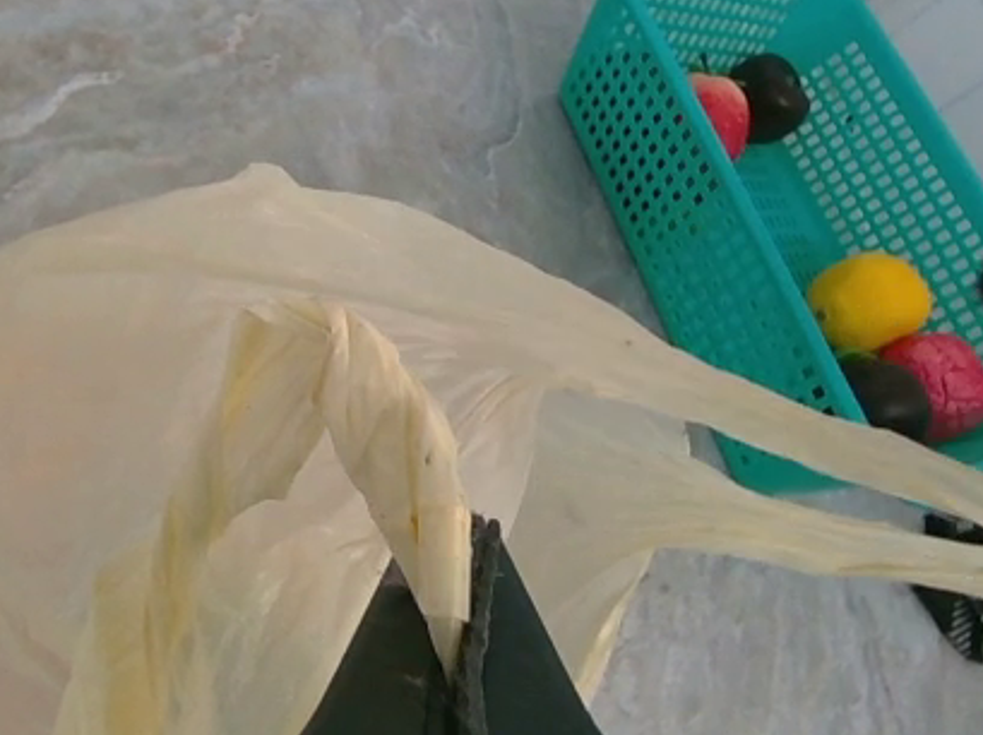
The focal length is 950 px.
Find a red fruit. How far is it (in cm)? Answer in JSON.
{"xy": [957, 383], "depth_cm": 55.3}
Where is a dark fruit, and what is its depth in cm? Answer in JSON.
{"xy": [770, 82], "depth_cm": 64.7}
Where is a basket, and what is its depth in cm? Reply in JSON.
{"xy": [729, 238], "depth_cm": 48.0}
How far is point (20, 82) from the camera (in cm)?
41.8
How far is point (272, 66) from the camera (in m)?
0.499
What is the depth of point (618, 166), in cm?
55.6
